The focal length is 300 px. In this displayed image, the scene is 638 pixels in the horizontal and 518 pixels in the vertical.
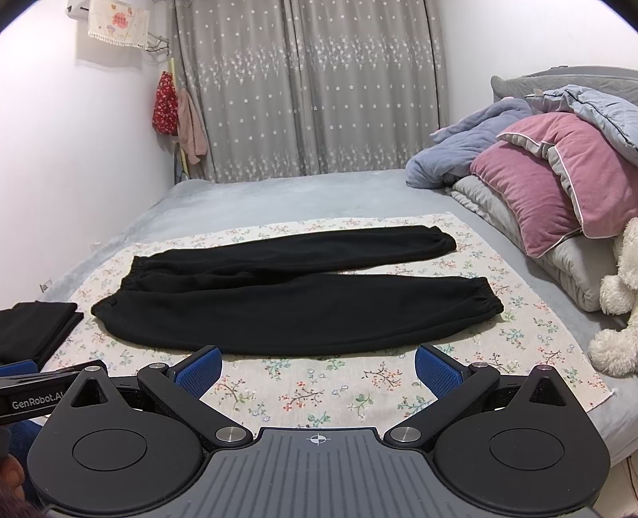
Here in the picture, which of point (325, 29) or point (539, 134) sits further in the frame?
point (325, 29)

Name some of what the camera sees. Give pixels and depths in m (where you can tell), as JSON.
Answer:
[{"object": "bed", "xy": [247, 195], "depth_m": 1.353}, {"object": "white plush toy", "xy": [618, 311]}, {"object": "pink pillow", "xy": [562, 173], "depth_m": 0.401}]

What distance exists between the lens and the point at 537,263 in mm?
567

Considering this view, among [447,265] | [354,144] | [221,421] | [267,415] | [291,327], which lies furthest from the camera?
[354,144]

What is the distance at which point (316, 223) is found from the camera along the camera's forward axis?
2.911 ft

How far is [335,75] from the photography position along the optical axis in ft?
6.752

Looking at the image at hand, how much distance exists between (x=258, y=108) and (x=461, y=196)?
2.003 meters

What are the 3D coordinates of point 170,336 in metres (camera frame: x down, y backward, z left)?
(0.103, -0.470, 0.273)

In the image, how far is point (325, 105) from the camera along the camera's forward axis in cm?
218.5

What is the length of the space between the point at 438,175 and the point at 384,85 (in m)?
1.581

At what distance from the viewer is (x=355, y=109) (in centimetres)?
218.8

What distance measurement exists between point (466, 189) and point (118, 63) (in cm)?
263.7

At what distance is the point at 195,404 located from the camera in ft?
0.221

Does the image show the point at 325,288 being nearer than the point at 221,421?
No

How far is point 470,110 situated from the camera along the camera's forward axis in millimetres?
1815

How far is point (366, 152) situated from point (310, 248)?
1953 millimetres

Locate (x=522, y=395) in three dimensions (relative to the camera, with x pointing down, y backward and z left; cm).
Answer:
(3.2, -6.4, -5.4)

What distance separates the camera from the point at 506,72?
1.252 meters
